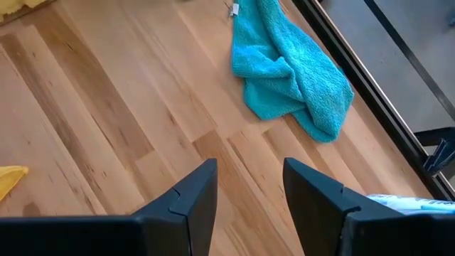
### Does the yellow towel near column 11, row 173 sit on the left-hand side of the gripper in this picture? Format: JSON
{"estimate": true}

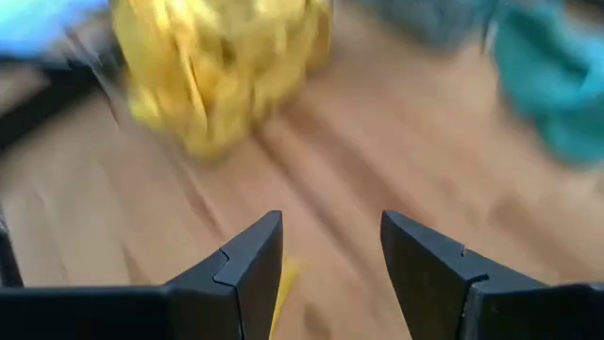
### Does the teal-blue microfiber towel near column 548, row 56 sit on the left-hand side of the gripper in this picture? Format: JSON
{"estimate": false}

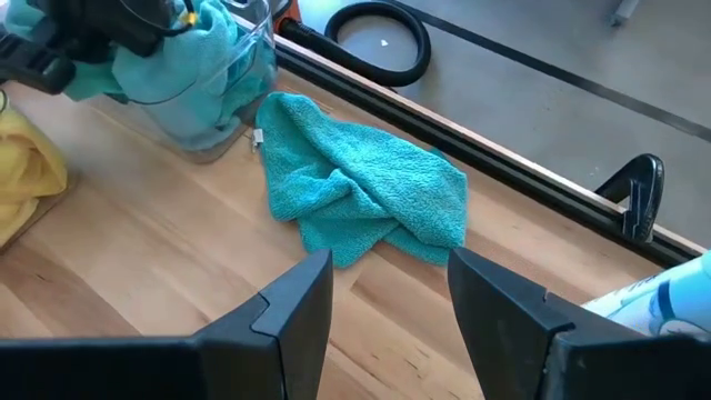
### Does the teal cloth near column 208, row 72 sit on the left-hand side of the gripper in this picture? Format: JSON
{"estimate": true}

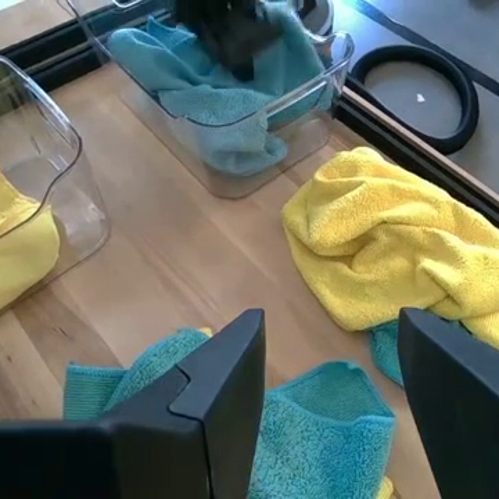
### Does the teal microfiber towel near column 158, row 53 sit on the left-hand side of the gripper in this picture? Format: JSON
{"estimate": true}

